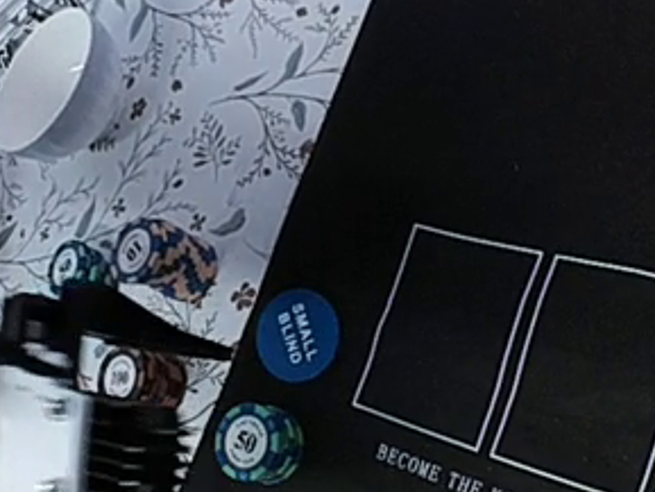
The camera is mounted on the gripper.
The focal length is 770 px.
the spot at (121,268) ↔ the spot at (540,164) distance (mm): 239
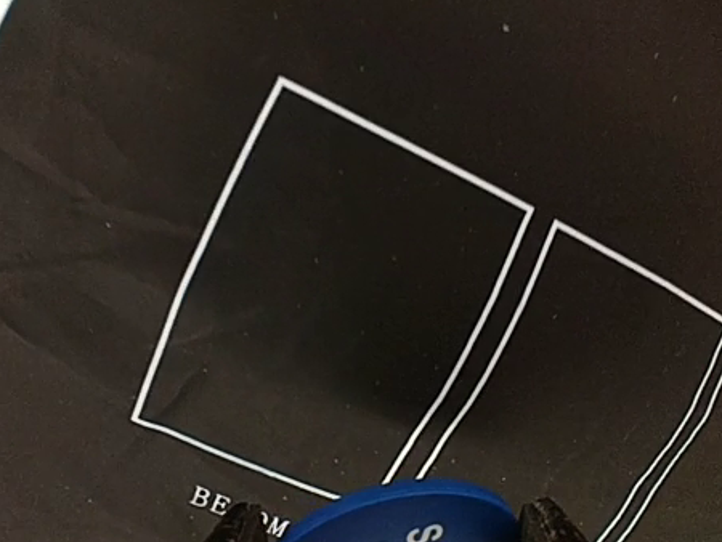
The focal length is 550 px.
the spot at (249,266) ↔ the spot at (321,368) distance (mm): 31
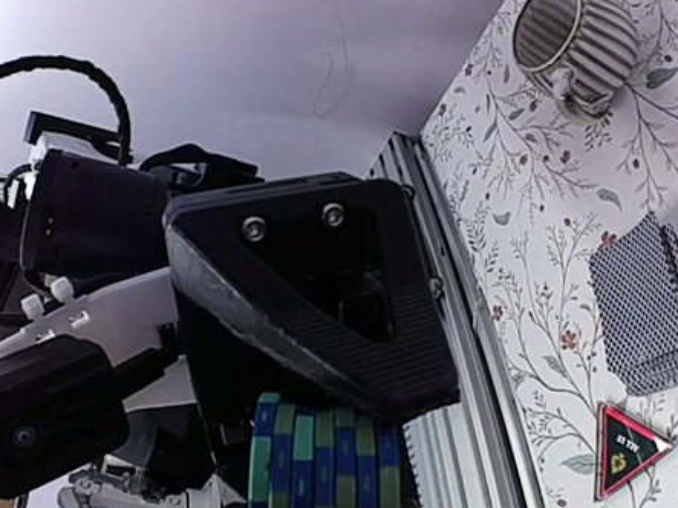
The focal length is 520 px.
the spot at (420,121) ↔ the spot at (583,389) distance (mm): 506
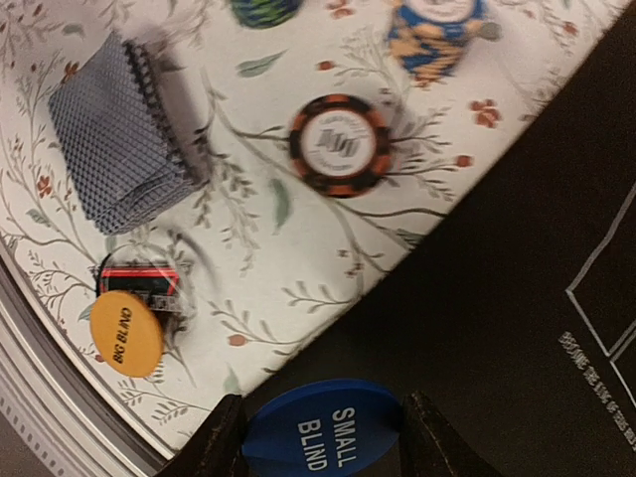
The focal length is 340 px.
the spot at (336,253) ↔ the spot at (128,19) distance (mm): 194
